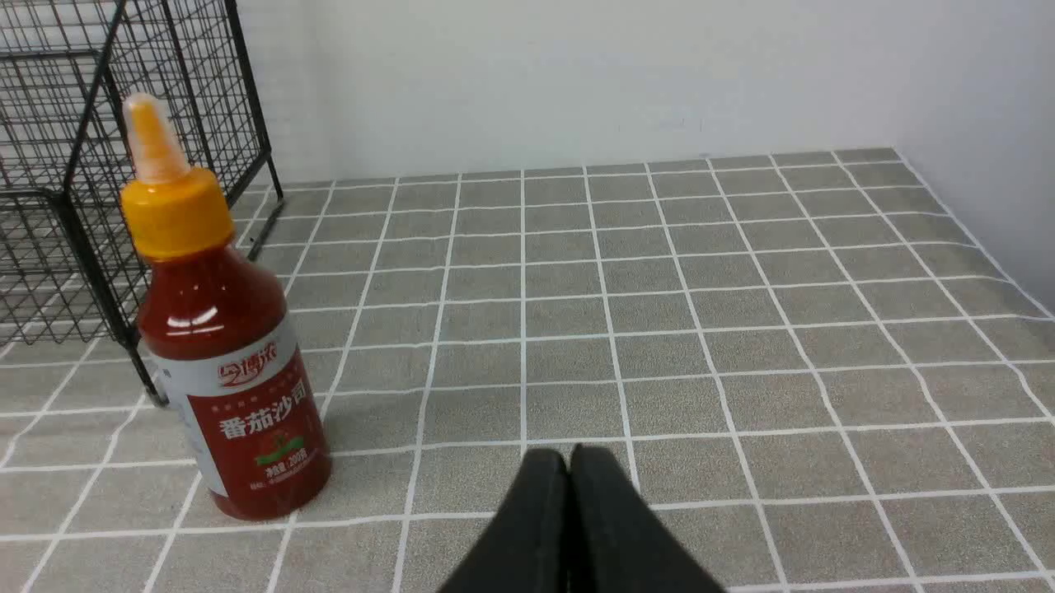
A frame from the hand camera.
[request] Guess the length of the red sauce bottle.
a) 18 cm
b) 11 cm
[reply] a) 18 cm
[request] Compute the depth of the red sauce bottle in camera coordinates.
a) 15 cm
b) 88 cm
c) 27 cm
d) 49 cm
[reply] c) 27 cm
